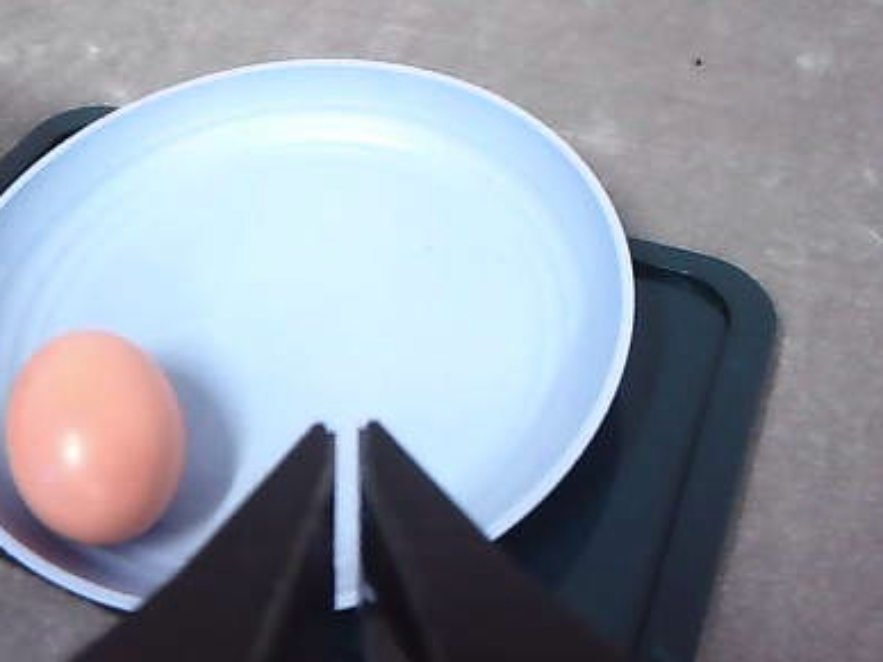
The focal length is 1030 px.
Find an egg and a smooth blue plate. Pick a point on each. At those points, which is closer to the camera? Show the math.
Egg: pixel (92, 415), depth: about 24.3 cm
Smooth blue plate: pixel (340, 244), depth: about 32.8 cm
Compare the depths: 24.3 < 32.8
Closer: egg
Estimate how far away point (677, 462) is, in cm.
26.6
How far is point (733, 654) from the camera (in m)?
0.236
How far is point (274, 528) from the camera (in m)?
0.094
